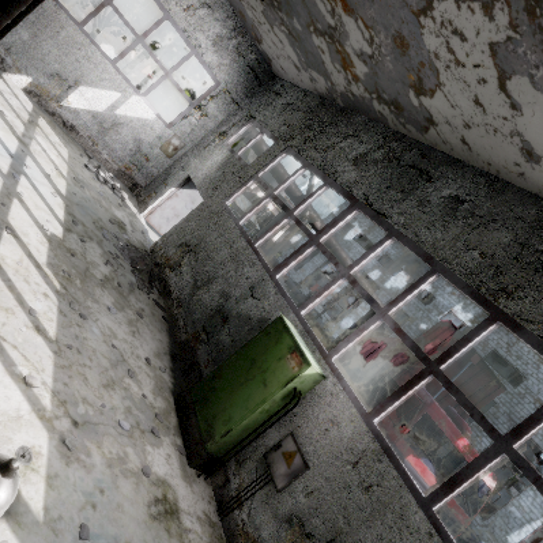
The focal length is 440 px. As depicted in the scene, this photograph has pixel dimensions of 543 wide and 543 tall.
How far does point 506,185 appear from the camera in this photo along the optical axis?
7.18 metres

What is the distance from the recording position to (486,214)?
23.2ft

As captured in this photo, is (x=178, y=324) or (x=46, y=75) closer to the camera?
(x=178, y=324)

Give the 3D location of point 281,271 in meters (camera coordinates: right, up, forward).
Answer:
(0.21, 0.01, 9.23)

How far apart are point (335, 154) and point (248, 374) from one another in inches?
237

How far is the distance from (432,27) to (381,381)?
12504 mm

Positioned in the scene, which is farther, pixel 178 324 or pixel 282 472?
pixel 178 324

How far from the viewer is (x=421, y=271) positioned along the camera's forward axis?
36.6 metres

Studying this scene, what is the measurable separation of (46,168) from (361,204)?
7636mm

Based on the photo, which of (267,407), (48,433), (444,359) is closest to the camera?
(48,433)

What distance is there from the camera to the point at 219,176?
532 inches

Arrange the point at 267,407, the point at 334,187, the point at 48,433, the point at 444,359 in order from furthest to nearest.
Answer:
the point at 334,187 > the point at 267,407 > the point at 444,359 > the point at 48,433

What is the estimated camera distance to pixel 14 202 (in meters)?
8.10

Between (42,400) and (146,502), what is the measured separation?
1.78m

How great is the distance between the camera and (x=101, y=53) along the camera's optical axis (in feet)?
45.6

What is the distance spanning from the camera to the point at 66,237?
8894 mm

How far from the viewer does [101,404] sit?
608cm

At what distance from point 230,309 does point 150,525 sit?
4658 millimetres

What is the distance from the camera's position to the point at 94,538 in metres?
4.52

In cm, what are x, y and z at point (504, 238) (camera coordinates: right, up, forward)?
(360, 51, 663)

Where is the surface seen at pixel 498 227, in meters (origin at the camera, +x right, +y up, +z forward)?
(3.61, 0.69, 6.80)

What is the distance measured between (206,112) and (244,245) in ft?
25.3

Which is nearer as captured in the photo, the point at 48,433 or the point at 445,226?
the point at 48,433
